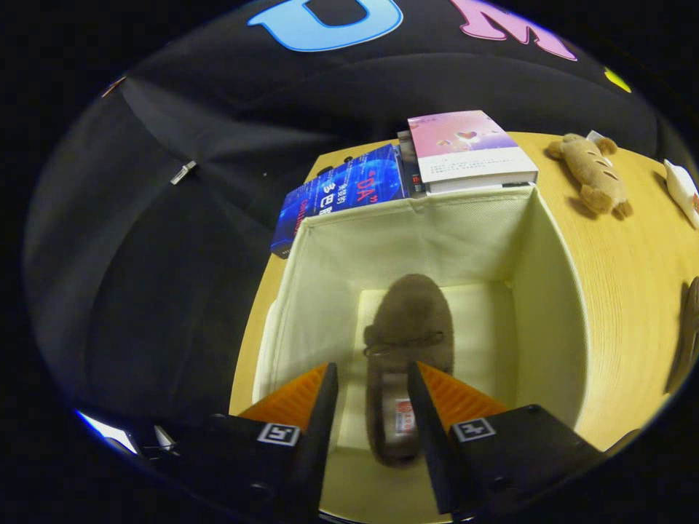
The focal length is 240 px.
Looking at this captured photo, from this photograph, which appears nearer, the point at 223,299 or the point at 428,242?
the point at 428,242

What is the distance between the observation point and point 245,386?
0.34 metres

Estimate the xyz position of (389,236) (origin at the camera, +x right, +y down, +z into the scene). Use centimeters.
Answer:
(3.5, -2.5, 20.5)

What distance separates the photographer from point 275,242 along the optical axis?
0.43 m

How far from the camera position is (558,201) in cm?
26.6

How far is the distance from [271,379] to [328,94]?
2.168 feet

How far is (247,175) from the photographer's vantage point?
0.74 m

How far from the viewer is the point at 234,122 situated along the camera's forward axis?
546 mm

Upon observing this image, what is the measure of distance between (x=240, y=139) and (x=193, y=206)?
28.0cm

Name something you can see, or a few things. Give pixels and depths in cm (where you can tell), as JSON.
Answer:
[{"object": "plush toy", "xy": [592, 175]}, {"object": "storage box", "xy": [408, 241], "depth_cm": 20.7}, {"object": "desk", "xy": [629, 291]}]

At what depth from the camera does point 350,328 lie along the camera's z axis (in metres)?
0.26

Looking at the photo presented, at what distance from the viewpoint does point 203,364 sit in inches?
22.04

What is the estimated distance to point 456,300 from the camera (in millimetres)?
259

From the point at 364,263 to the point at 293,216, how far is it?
0.24 metres

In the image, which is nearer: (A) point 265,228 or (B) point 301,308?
(B) point 301,308

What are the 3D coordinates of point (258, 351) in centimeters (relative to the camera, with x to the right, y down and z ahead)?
(-16.3, 17.4, 36.9)

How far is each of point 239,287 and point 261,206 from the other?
1.072 feet

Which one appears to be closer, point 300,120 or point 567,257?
point 567,257
